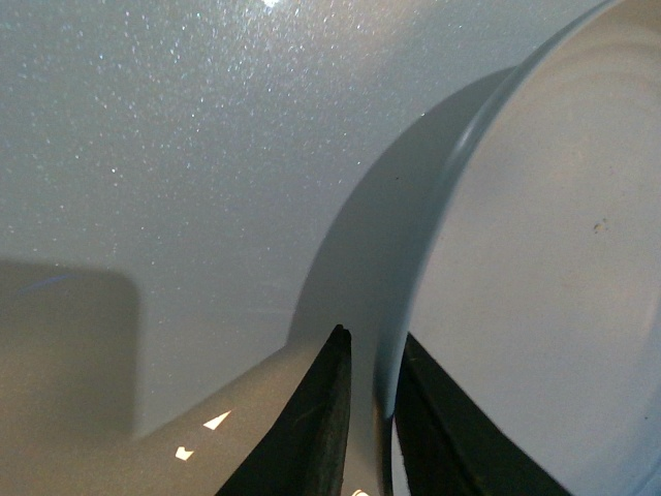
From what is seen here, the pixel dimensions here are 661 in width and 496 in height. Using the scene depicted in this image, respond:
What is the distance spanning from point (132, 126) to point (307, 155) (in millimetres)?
38

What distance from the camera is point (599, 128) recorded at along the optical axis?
0.128 meters

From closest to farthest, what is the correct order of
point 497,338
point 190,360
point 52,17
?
point 52,17, point 190,360, point 497,338

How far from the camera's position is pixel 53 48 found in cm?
7.4

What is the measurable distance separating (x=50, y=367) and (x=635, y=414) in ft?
0.705

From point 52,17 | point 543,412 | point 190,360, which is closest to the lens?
point 52,17

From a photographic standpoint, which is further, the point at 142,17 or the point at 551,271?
the point at 551,271

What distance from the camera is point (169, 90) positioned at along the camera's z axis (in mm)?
82

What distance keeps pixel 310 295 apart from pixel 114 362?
1.85 inches

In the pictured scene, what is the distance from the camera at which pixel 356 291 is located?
0.109 metres

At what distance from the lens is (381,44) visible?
100 mm

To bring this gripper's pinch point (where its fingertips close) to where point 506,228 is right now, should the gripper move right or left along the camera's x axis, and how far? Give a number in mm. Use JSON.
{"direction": "right", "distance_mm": 42}

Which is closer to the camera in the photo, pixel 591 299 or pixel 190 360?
pixel 190 360

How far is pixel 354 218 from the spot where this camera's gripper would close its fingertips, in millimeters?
31

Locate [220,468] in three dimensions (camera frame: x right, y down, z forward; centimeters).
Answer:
(-2.8, 5.5, 10.5)

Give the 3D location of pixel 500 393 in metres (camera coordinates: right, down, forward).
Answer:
(0.054, 0.044, 0.129)

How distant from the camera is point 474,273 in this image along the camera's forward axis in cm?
11.5

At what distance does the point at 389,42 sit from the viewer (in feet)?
0.330

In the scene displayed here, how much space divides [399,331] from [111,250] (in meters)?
0.069

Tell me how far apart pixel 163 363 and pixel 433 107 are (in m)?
0.092

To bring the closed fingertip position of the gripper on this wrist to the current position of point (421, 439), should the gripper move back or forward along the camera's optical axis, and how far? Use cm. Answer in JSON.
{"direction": "back", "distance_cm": 2.6}

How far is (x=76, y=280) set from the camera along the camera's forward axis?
8.3 centimetres

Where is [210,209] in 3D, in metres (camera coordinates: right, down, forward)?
(-0.026, -0.010, 0.091)

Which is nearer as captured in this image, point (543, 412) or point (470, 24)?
point (470, 24)

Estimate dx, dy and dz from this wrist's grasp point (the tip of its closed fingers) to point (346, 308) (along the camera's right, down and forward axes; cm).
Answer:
(-0.5, -0.7, 0.7)

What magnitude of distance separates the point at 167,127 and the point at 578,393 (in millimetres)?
166

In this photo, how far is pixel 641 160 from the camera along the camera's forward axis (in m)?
0.138
